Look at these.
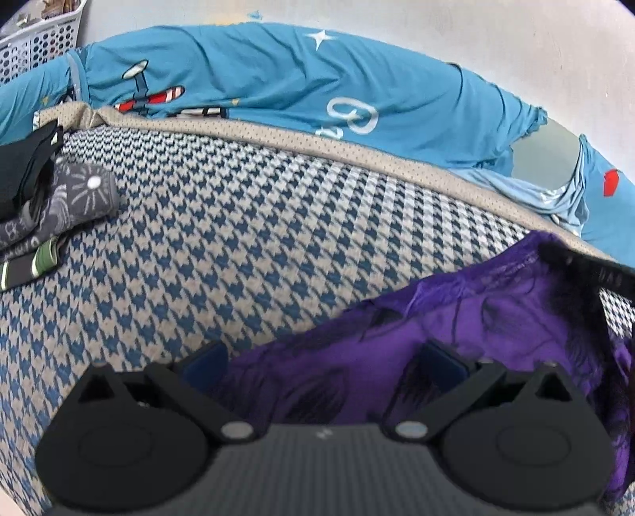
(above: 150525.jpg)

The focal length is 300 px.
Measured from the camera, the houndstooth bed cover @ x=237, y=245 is ten inches away.
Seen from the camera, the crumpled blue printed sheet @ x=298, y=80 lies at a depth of fourteen inches.
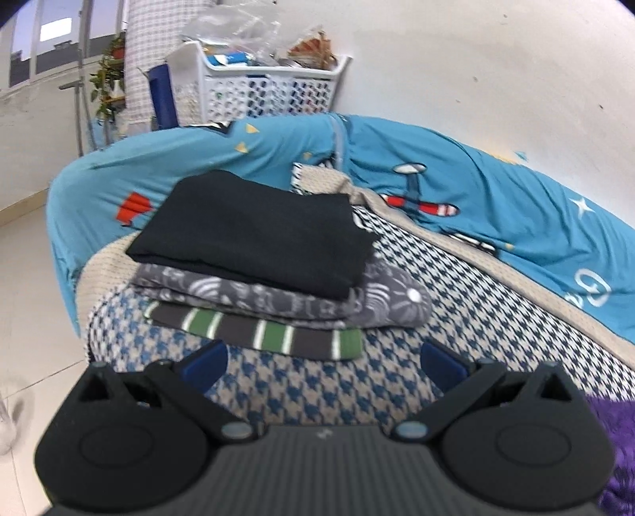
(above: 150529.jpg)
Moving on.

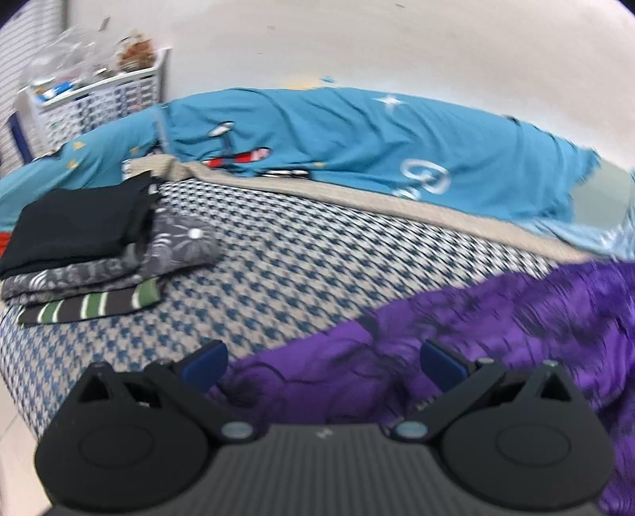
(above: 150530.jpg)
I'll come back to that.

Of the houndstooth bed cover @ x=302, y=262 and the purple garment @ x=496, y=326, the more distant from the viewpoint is the houndstooth bed cover.
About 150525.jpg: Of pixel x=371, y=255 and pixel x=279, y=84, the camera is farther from pixel x=279, y=84.
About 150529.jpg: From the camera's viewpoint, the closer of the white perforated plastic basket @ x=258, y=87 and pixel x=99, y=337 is pixel x=99, y=337.
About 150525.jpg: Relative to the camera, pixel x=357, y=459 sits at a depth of two inches.
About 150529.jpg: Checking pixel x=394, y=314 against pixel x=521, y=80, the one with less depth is pixel x=394, y=314.
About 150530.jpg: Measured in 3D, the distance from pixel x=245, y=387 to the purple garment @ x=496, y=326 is eight inches.
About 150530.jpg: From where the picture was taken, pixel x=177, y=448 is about two inches away.
